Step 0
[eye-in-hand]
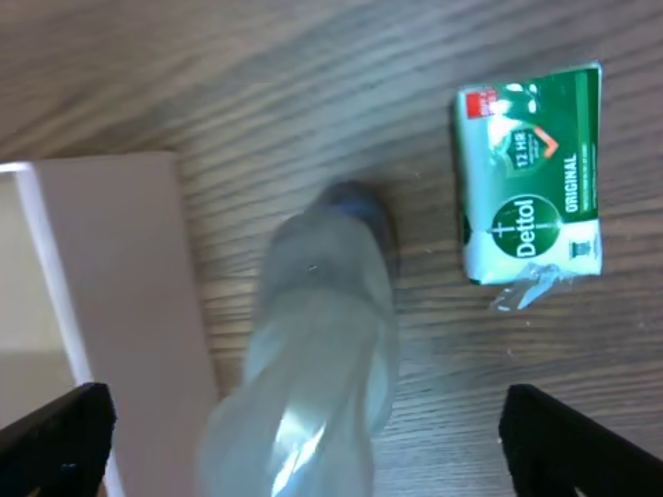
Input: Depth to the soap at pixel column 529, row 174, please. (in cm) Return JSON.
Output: {"answer_cm": 19.5}
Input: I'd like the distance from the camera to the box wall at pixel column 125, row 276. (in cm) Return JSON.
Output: {"answer_cm": 19.0}
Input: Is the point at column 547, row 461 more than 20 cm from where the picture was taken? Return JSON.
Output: {"answer": false}
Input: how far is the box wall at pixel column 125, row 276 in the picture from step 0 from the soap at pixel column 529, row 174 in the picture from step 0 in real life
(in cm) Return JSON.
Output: {"answer_cm": 17.9}
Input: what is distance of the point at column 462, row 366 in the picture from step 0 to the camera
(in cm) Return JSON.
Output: {"answer_cm": 24.8}
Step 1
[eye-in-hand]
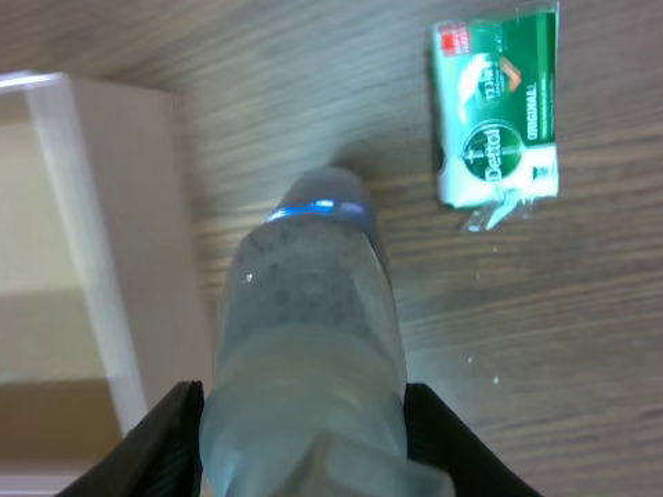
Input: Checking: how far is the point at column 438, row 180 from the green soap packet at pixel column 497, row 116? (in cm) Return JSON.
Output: {"answer_cm": 4.4}
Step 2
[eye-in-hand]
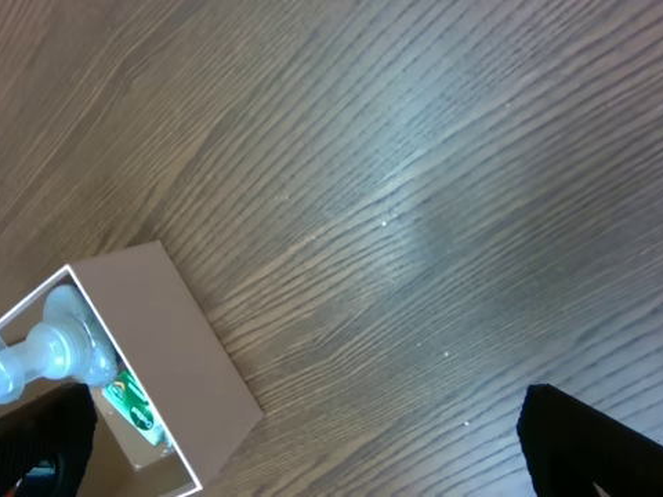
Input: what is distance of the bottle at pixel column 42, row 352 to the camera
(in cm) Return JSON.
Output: {"answer_cm": 28.7}
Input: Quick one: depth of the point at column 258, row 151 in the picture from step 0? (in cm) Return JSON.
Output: {"answer_cm": 23.5}
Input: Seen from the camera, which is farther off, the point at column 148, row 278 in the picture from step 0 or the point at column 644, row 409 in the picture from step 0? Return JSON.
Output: {"answer": "point at column 644, row 409 in the picture from step 0"}
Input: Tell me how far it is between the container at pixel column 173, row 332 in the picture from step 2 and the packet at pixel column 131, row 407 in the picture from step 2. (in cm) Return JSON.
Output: {"answer_cm": 11.5}
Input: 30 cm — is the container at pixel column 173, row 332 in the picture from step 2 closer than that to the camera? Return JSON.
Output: {"answer": false}
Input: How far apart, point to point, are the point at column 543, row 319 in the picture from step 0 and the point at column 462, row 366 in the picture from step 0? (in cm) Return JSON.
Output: {"answer_cm": 4.8}
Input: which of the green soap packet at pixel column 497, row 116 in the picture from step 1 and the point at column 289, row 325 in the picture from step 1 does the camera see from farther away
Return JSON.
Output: {"answer": "green soap packet at pixel column 497, row 116 in the picture from step 1"}
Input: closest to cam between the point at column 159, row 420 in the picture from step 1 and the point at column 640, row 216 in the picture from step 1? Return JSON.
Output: {"answer": "point at column 159, row 420 in the picture from step 1"}
